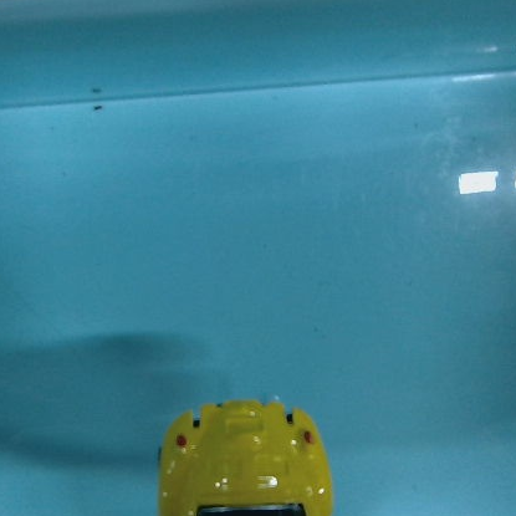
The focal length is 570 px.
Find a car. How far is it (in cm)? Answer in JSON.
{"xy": [246, 490], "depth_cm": 13.0}
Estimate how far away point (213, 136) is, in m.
0.186
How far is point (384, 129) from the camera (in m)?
0.187
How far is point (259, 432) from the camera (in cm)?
14.0
